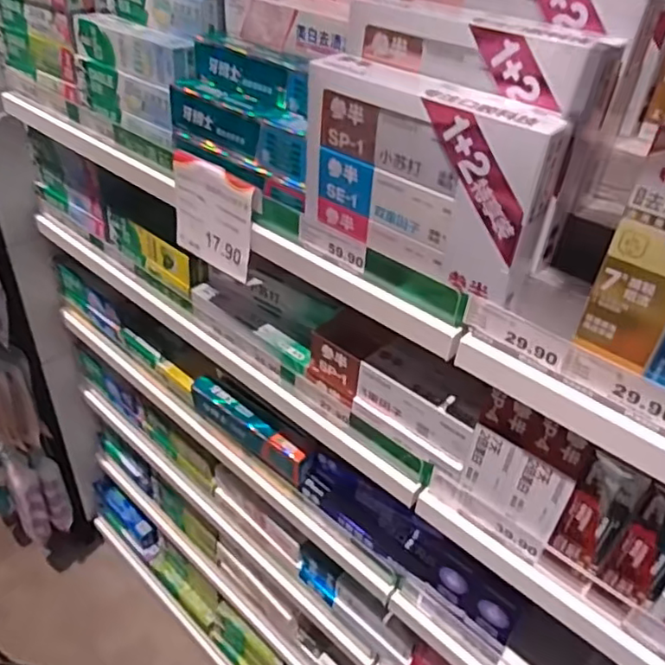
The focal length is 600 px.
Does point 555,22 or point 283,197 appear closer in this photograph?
point 555,22

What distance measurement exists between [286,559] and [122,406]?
0.524 m

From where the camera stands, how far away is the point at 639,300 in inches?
17.12

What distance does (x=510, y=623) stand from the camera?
0.698m

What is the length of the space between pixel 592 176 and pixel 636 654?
0.441 meters

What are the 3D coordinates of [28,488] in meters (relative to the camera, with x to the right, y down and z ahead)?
(-0.799, 0.410, 1.536)

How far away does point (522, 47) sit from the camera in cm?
45.6

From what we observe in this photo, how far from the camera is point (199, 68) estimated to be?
2.386 feet

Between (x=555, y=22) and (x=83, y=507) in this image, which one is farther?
(x=83, y=507)

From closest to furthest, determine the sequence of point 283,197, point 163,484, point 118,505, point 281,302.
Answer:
point 283,197 → point 281,302 → point 163,484 → point 118,505

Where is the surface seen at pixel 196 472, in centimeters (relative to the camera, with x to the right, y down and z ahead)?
(-27.9, 28.8, 121.3)

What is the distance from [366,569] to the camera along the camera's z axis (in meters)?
0.876

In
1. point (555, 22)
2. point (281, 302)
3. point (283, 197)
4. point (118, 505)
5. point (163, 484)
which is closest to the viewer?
point (555, 22)

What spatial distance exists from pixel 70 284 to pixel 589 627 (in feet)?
3.630

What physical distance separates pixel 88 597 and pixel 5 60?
56.74 inches

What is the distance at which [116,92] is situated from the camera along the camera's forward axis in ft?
2.646

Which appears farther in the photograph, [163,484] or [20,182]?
[163,484]

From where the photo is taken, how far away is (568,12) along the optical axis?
46.7 centimetres

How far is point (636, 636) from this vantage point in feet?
1.852

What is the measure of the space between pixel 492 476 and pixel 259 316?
1.261ft

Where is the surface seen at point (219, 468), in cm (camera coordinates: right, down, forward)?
(-21.7, 26.0, 113.2)

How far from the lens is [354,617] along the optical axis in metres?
0.987

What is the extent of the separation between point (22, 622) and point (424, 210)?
1750 millimetres
